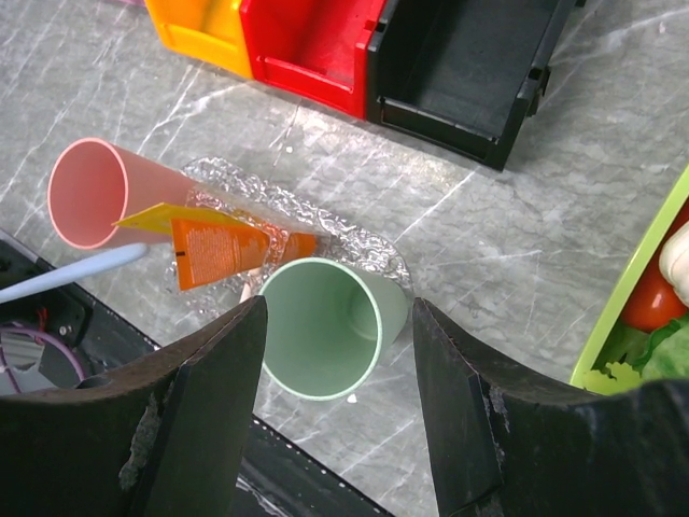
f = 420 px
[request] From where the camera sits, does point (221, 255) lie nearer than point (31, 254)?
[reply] Yes.
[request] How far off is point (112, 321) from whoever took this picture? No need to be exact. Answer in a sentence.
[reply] From the viewpoint of this photo, point (112, 321) is 0.50 m away.
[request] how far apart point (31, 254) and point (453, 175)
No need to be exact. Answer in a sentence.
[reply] The direct distance between point (31, 254) and point (453, 175) works out to 0.54 m.
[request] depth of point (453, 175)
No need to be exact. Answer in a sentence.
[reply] The depth of point (453, 175) is 0.36 m.
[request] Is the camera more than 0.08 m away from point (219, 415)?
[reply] Yes.
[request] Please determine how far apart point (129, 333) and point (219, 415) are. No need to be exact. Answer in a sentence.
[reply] The estimated distance from point (219, 415) to point (129, 333) is 0.45 m.
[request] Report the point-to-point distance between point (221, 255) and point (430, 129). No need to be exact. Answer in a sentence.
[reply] The real-world distance between point (221, 255) and point (430, 129) is approximately 0.18 m.
